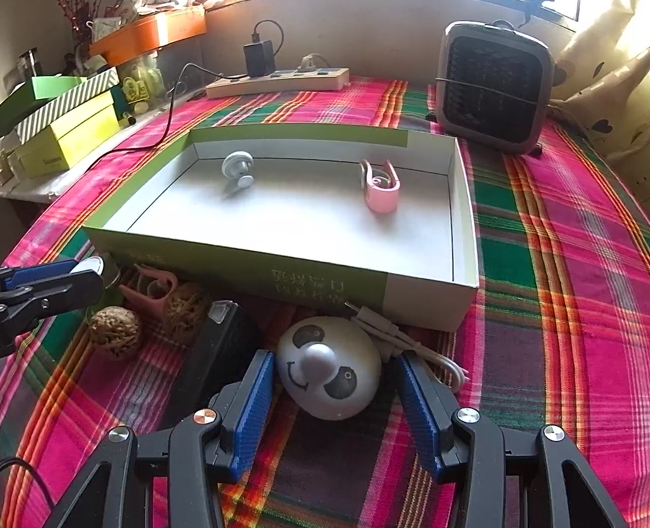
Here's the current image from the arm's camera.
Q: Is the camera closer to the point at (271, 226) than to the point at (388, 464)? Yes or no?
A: no
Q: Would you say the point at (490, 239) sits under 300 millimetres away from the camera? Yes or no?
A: yes
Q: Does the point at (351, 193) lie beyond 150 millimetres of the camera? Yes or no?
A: yes
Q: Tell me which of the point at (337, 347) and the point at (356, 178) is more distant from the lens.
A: the point at (356, 178)
